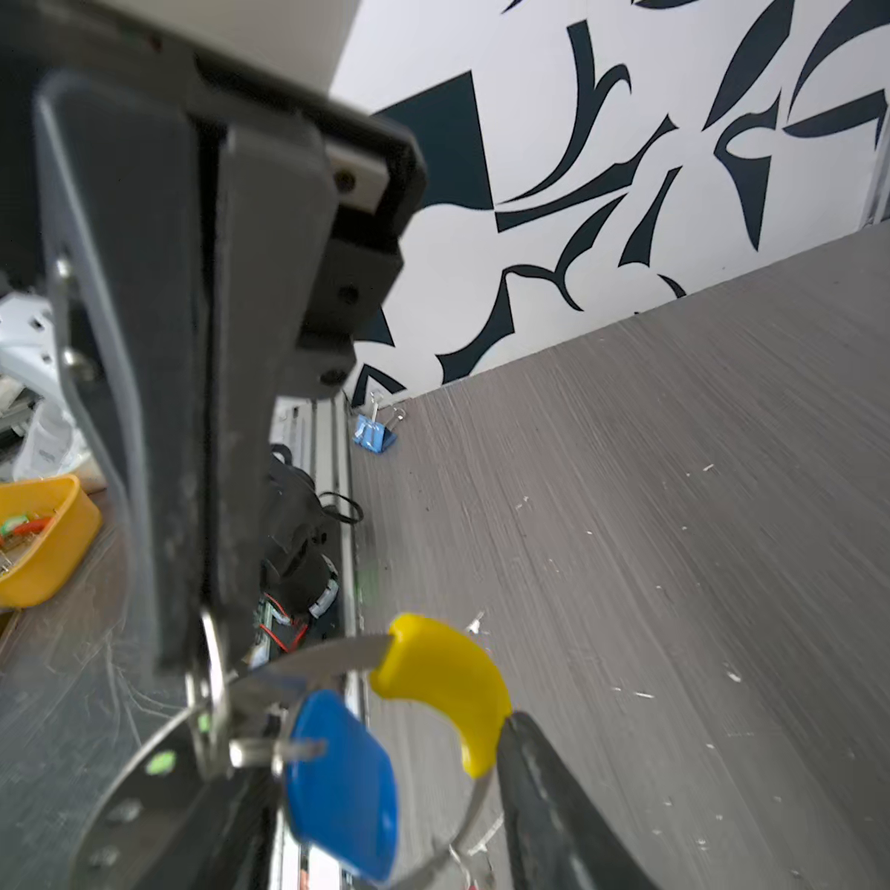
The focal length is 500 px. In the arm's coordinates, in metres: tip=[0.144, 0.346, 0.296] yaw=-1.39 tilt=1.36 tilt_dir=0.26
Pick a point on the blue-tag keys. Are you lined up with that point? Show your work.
Blue-tag keys: at (340, 778)
Spot straight below the gripper: (402, 758)
Gap right in the picture ≈ -0.007 m
Gap up in the picture ≈ -0.007 m
Picture right, in the arm's axes = (cos(yaw), sin(yaw)) = (cos(-1.39), sin(-1.39)) = (0.180, -0.984)
Picture up, in the arm's axes = (-sin(yaw), cos(yaw)) = (0.984, 0.180)
Move = gap right × picture right + gap up × picture up = -0.007 × (0.180, -0.984) + (-0.007) × (0.984, 0.180) = (-0.008, 0.006) m
New position = tip + move = (0.144, 0.346) + (-0.008, 0.006) = (0.136, 0.352) m
Distance to move = √((-0.008)² + 0.006²) = 0.010 m
Lined up (within 0.02 m)? 0.010 < 0.02, so yes
